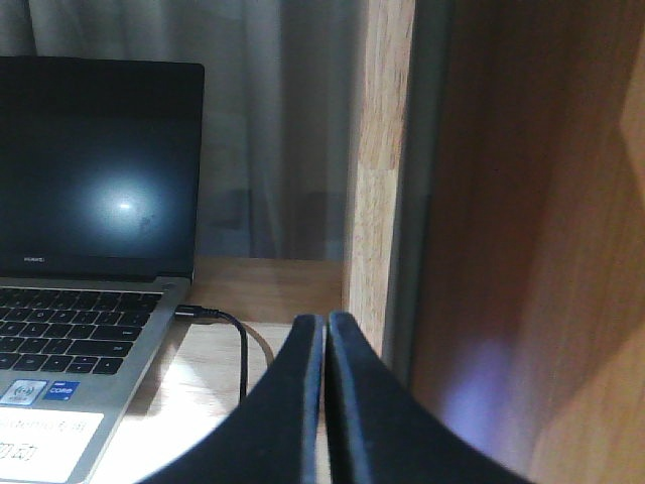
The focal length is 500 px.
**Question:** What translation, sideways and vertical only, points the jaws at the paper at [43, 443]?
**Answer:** Left by 17.4 centimetres; down by 17.2 centimetres.

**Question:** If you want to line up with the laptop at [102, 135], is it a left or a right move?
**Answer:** Left.

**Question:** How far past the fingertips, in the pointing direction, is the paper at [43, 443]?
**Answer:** 14.8 centimetres.

